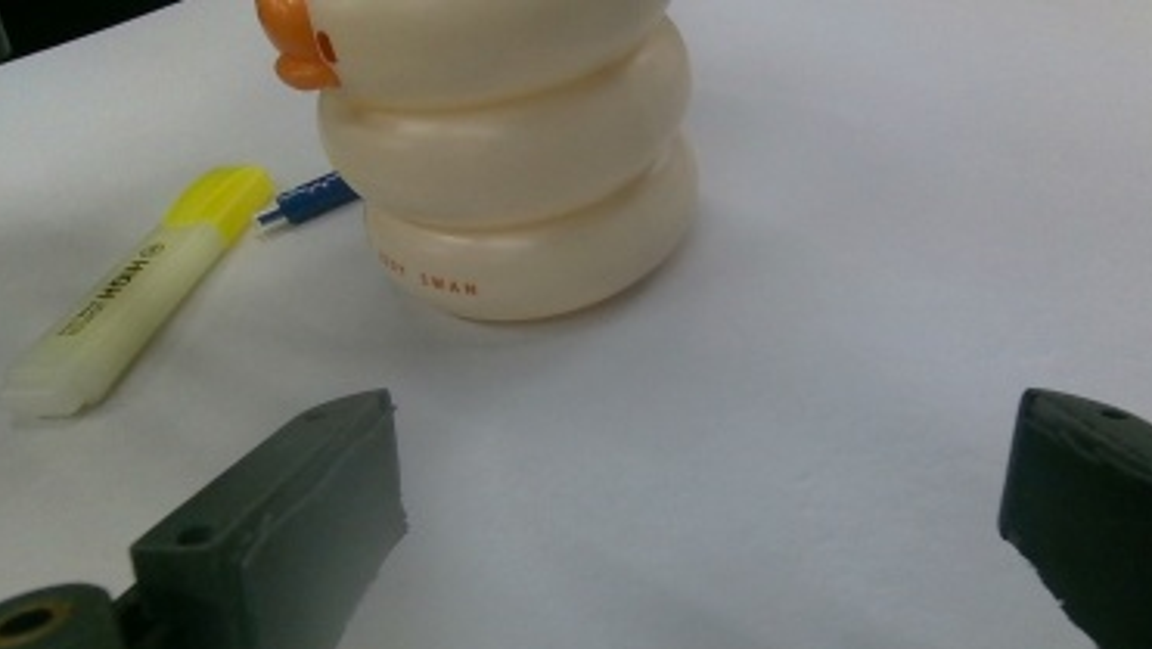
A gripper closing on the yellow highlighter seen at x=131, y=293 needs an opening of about 23 millimetres.
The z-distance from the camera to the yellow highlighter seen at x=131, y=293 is 207 millimetres.
